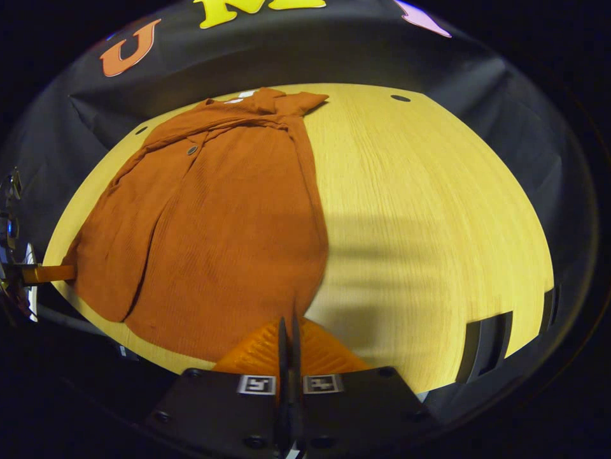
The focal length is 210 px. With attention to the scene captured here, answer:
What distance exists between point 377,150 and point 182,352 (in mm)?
343

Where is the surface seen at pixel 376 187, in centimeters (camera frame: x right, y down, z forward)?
(7.9, -5.3, 21.1)

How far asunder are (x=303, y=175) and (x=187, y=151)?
0.22 meters

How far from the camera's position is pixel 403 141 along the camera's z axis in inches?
10.39

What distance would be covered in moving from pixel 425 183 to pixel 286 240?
182 mm

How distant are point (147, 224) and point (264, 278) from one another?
17.2cm

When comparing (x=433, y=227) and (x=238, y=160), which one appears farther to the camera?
(x=238, y=160)

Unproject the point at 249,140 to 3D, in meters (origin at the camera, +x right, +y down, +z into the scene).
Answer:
(-0.084, -0.157, 0.279)

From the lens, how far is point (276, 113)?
0.32m

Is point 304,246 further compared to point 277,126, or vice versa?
point 277,126

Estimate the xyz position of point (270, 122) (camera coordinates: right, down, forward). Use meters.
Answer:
(-0.055, -0.207, 0.298)

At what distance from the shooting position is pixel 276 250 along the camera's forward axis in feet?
0.57

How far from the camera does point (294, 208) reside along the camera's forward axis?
0.20 meters

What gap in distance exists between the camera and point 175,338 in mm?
125

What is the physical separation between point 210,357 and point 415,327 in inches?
6.54

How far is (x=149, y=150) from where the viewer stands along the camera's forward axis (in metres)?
0.30

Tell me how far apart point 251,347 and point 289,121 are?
34.6 cm

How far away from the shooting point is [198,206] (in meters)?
0.21

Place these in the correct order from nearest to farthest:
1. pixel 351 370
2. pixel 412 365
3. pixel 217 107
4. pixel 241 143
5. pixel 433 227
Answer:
pixel 351 370 < pixel 412 365 < pixel 433 227 < pixel 241 143 < pixel 217 107

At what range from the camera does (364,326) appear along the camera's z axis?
0.438 ft

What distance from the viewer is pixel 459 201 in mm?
192

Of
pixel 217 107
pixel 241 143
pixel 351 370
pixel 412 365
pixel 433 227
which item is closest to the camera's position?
pixel 351 370

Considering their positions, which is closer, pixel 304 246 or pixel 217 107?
pixel 304 246
